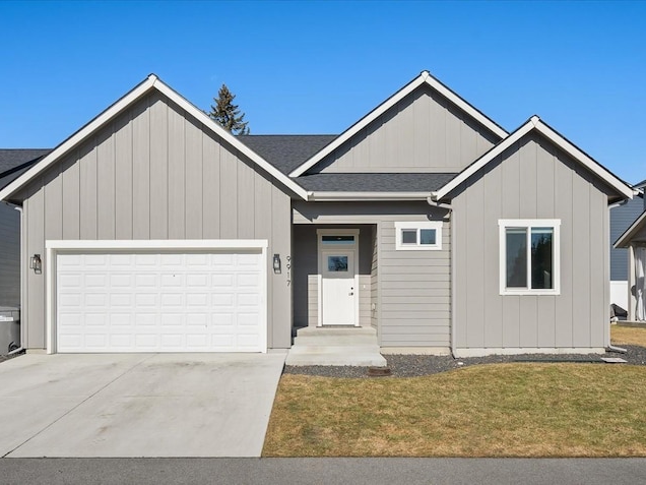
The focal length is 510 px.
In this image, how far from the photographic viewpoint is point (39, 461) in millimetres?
5344

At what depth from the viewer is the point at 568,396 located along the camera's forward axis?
7.72m

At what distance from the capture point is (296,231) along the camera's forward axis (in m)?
13.1

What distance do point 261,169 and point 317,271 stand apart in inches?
130

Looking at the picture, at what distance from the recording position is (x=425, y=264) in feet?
37.1

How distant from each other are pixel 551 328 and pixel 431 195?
12.4ft

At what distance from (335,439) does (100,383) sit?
4.67m

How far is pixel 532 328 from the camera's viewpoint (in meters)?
10.8

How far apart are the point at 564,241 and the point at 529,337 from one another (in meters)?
2.16

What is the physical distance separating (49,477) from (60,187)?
7.65 m

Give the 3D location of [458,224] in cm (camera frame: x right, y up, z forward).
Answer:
(290, 39, 1092)

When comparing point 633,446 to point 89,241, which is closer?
point 633,446

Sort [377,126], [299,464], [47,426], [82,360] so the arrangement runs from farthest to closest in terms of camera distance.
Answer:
[377,126] → [82,360] → [47,426] → [299,464]

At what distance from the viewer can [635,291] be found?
1798 cm

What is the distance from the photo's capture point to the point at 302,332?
39.3 ft

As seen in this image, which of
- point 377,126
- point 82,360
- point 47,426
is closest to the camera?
point 47,426

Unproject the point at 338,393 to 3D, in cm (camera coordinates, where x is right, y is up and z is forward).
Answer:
(24, -233, 788)

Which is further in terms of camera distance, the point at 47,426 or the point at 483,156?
the point at 483,156

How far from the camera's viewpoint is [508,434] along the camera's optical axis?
6078mm

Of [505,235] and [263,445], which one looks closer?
[263,445]

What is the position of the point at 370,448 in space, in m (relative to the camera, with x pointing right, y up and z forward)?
(0.52, -2.27, 5.63)

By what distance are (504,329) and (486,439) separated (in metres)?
5.29

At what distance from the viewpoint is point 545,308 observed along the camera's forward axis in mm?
10797
